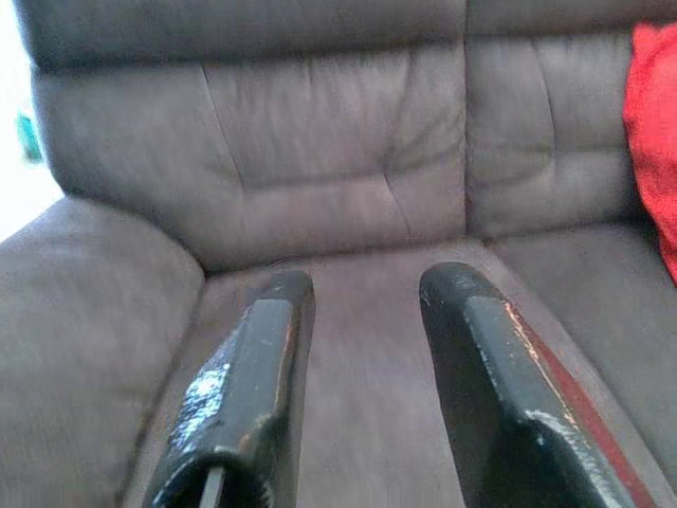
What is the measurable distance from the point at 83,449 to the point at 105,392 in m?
0.057

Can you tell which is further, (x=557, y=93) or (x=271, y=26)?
(x=557, y=93)

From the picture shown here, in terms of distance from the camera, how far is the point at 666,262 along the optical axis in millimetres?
563

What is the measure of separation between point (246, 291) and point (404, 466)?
13.51 inches

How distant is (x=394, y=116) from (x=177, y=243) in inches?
15.27

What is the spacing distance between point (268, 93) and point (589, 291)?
52.8 centimetres

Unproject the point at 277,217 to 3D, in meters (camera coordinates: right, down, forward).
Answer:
(-0.092, -0.043, 0.657)

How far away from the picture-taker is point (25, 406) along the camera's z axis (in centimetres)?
33.9

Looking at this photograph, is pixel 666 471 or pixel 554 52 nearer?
pixel 666 471

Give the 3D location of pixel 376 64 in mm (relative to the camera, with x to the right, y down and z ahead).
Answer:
(60, -282, 661)

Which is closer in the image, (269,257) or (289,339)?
(289,339)

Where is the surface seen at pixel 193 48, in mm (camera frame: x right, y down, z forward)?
(-210, -287, 618)

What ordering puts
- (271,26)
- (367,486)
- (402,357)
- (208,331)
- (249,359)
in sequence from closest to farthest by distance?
1. (249,359)
2. (367,486)
3. (402,357)
4. (208,331)
5. (271,26)

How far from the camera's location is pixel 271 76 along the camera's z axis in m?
0.641

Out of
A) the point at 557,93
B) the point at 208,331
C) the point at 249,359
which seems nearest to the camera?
the point at 249,359

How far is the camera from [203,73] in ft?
2.077

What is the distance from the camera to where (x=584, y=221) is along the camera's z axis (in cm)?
71.6

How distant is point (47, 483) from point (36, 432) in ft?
0.132

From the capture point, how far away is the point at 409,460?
36.4cm

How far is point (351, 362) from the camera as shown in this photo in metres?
0.455

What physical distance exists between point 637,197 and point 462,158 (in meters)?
0.298

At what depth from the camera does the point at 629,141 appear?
671 millimetres

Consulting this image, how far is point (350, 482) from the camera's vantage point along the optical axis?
0.354m
